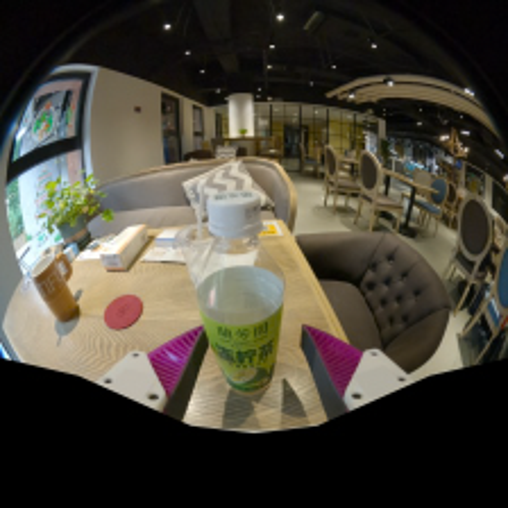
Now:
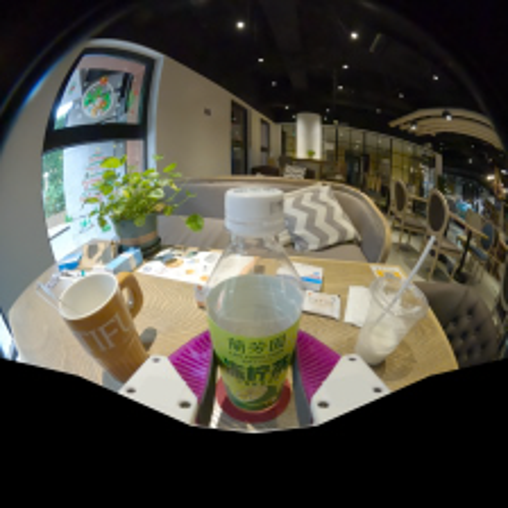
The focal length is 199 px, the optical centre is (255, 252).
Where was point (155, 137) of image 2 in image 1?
[90, 145]
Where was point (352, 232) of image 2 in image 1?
[264, 199]
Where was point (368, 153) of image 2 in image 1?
[306, 124]
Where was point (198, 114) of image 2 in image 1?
[129, 113]
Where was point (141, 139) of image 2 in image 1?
[79, 149]
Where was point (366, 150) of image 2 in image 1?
[303, 122]
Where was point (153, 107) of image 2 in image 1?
[87, 118]
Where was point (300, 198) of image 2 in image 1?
[212, 176]
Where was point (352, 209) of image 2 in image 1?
[265, 179]
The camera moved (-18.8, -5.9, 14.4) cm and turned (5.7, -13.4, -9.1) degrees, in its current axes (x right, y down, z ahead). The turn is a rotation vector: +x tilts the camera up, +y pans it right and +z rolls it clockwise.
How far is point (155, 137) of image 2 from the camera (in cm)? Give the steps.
Match in image 1: (90, 145)
Lens distortion: too large to triangulate
Estimated depth ≈ 146.9 cm
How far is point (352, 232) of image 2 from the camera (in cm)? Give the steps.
Match in image 1: (264, 199)
Lens distortion: too large to triangulate
Estimated depth ≈ 106.2 cm
